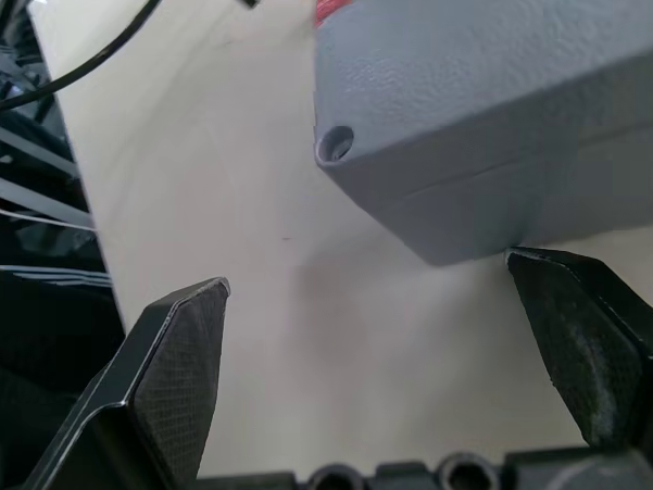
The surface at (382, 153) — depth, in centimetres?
7.5 cm
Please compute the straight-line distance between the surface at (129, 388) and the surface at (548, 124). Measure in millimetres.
76 mm
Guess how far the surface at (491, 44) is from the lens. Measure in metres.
0.070 m
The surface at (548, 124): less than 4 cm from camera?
No
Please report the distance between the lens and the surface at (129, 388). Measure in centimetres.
6.1 cm
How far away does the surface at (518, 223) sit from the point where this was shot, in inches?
3.9 in
